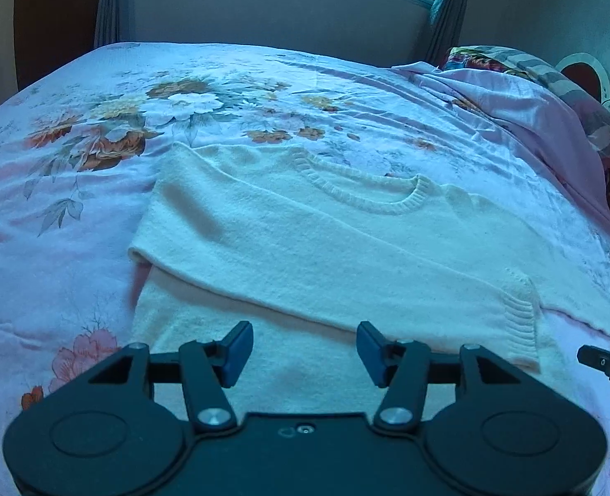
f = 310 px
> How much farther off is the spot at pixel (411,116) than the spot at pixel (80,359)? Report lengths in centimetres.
44.1
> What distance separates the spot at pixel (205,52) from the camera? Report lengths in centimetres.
77.3
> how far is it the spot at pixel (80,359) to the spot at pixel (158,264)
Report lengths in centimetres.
8.8
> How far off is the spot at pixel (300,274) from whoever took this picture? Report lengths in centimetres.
22.3
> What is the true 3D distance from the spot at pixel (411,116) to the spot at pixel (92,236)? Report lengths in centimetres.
61.9
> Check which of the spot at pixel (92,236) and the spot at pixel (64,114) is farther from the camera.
spot at pixel (64,114)
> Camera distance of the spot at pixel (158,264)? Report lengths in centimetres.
19.8
